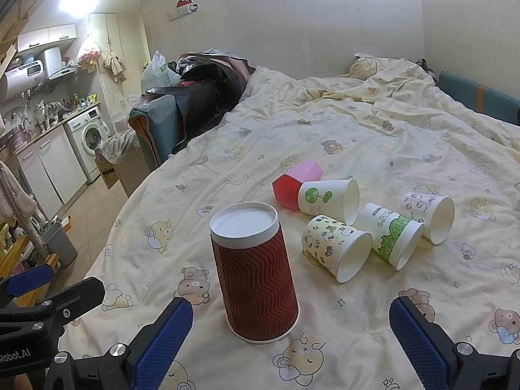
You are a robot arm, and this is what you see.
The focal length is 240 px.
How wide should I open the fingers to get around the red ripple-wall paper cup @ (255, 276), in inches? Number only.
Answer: 2.5
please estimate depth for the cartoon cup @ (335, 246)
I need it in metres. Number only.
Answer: 0.268
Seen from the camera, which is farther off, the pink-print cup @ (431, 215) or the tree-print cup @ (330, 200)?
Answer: tree-print cup
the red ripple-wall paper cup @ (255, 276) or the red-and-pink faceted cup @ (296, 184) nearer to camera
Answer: red ripple-wall paper cup
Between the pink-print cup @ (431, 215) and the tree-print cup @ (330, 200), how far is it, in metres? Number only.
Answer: 0.143
